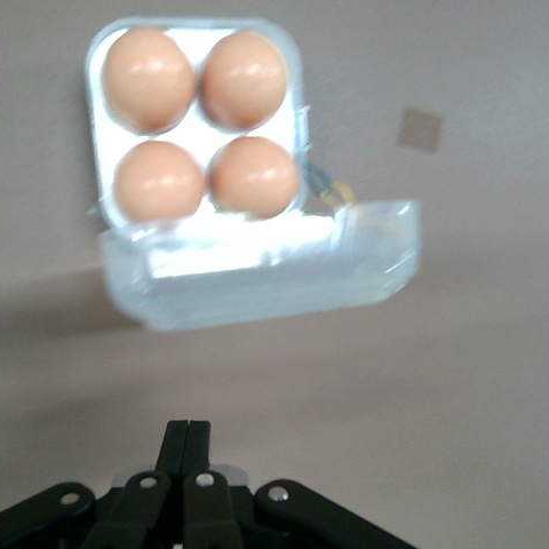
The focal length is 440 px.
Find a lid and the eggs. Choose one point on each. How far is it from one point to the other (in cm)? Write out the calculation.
Lid: at (259, 269), depth ≈ 19.7 cm
Eggs: at (150, 78), depth ≈ 18.6 cm
Difference in the image plane ≈ 9.3 cm
Depth difference = 19.7 - 18.6 = 1.1 cm
Straight-line distance = sqrt(difference in the image plane^2 + depth difference^2) = sqrt(9.3^2 + 1.1^2) = 9.4 cm
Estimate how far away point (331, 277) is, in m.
0.21
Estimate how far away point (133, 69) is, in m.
0.18
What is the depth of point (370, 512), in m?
0.30
